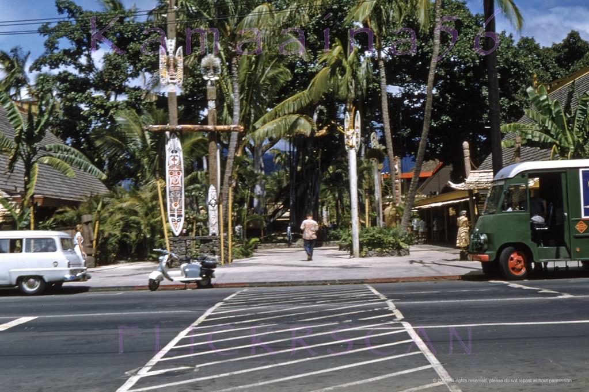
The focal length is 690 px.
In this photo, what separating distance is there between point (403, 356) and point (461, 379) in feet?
3.63

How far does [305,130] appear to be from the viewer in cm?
2889

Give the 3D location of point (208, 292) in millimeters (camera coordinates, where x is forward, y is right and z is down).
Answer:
(15914, -1970, 2215)

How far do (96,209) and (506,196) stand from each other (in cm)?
1577

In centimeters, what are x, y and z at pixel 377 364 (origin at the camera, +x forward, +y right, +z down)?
(729, 87, 178)

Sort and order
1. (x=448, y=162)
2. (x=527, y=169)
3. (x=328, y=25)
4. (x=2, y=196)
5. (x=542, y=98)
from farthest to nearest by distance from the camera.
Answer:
(x=448, y=162), (x=328, y=25), (x=2, y=196), (x=542, y=98), (x=527, y=169)

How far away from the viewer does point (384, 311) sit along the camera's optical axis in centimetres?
1101

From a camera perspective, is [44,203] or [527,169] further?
[44,203]

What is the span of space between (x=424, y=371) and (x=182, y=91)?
32.2 m

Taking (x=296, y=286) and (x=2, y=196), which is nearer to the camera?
(x=296, y=286)

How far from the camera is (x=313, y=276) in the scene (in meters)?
18.4

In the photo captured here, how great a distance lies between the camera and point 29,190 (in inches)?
870

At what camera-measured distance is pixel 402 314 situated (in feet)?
35.1

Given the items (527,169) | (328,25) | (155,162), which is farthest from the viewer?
(328,25)

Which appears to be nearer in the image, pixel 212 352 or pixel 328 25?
pixel 212 352

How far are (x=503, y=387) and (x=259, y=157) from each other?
33.8 m

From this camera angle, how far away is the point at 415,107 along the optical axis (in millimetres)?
42125

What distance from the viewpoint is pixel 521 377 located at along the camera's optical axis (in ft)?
21.7

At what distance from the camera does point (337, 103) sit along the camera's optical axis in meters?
39.7

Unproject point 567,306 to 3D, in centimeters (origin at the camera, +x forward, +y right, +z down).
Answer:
(1093, 430, 175)

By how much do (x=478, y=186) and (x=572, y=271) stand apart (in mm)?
5397

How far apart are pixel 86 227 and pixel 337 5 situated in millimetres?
17522

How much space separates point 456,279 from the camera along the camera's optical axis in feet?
56.6
